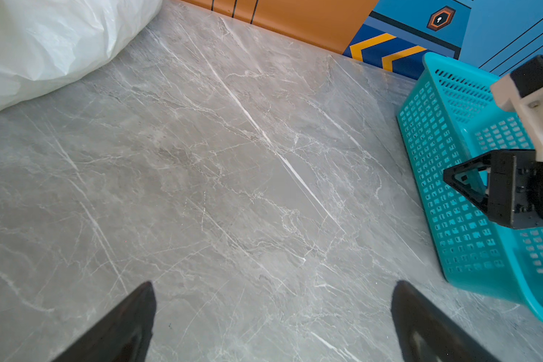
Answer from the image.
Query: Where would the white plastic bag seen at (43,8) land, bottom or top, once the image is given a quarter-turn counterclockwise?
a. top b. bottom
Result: b. bottom
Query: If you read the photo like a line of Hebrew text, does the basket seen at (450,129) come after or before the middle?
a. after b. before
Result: b. before
